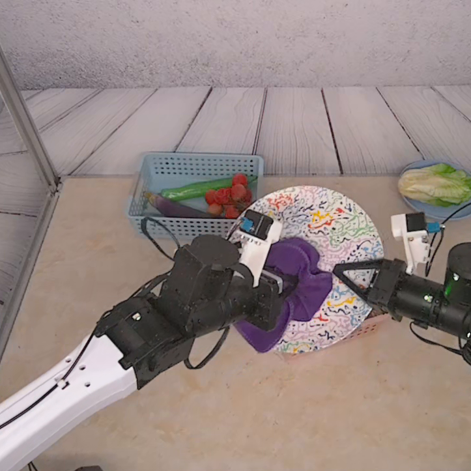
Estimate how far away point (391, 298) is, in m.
0.625
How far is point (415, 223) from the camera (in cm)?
67.6
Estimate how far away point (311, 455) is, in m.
0.817
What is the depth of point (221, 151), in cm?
121.8
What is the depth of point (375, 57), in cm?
102.8
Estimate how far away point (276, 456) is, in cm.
81.7
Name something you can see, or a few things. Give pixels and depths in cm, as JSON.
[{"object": "green lettuce head", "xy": [445, 185], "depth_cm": 113.1}, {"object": "purple eggplant", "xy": [168, 205], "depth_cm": 116.1}, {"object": "green cucumber", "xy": [237, 181], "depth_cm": 116.9}]
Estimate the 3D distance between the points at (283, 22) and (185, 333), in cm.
67.8
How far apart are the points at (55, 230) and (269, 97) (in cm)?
57.6
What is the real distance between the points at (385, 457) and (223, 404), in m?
0.288
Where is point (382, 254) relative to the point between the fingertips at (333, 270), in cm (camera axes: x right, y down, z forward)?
6.6, -2.4, -1.6
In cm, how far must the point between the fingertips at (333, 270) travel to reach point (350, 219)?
8.1
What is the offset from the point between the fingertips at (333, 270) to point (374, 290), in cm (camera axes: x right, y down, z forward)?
3.9, 1.7, -8.2
